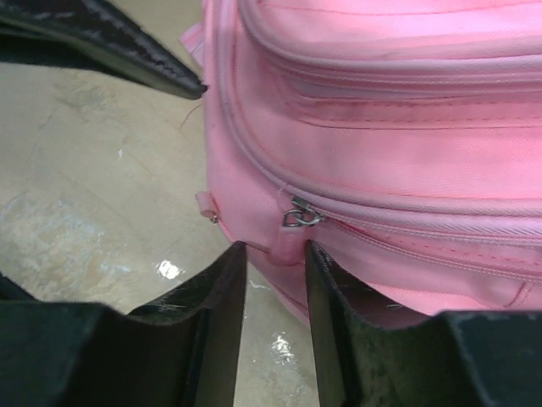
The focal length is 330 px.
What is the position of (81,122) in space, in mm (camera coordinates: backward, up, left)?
(-312, 81, 185)

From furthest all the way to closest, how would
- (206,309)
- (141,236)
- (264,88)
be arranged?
(141,236) > (264,88) > (206,309)

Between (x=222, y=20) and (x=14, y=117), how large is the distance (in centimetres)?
28.4

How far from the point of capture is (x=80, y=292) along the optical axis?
0.913ft

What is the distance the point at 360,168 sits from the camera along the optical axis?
105mm

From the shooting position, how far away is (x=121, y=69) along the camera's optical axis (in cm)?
8.1

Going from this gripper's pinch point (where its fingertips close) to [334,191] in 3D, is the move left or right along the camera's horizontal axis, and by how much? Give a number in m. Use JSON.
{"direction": "right", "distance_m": 0.019}

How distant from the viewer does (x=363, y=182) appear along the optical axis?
104 mm

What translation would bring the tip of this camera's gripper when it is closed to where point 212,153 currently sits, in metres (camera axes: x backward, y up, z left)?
(-0.004, 0.043, 0.029)

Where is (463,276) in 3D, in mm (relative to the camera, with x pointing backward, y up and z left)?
(-119, -24, -67)

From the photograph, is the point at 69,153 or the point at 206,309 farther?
the point at 69,153

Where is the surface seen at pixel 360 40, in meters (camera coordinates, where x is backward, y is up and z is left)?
(-0.100, 0.051, -0.025)

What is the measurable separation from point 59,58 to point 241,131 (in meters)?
0.063

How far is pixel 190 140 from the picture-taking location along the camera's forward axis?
293 millimetres

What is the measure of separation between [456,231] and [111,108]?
0.316 metres

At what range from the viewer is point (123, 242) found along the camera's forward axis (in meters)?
0.282

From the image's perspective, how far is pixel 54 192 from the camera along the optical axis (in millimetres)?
300

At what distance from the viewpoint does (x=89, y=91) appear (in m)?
0.318

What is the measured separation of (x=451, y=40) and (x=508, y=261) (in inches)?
2.75

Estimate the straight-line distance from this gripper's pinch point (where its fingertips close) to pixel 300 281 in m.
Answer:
0.018

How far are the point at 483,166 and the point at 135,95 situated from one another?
11.98 inches

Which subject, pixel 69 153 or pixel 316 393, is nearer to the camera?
pixel 316 393

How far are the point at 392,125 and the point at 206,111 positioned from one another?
9.3 centimetres

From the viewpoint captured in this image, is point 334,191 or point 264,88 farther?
point 264,88

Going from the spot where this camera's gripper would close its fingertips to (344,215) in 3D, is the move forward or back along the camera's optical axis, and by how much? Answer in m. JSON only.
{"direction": "back", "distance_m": 0.041}

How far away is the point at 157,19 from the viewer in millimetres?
324

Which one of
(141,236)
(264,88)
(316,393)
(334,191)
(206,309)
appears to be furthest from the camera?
(141,236)
